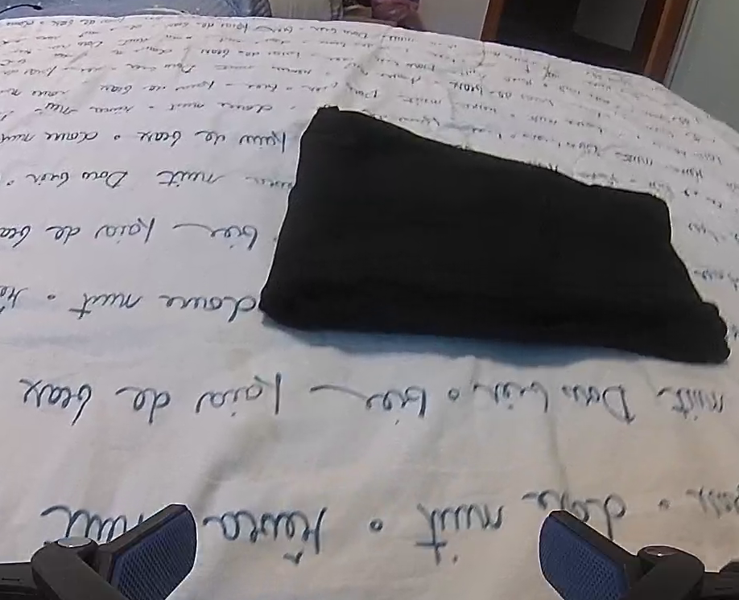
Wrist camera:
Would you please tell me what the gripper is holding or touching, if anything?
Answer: The gripper's jaws are open and don't appear to be holding anything.
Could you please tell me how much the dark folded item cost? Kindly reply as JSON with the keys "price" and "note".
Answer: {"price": null, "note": "The price can't be told from the photo."}
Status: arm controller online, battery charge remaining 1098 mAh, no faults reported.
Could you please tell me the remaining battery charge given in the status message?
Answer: The remaining battery charge is 1098 mAh.
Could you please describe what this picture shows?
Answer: A folded piece of black fabric lies on a white cloth printed with dark cursive writing, with the two jaws of a gripper visible at the bottom edge.
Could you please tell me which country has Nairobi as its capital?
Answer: Nairobi is the capital of Kenya.
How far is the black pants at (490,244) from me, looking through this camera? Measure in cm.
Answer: around 31.9 centimetres
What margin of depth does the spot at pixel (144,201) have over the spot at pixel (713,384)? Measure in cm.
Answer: around 6.9 centimetres
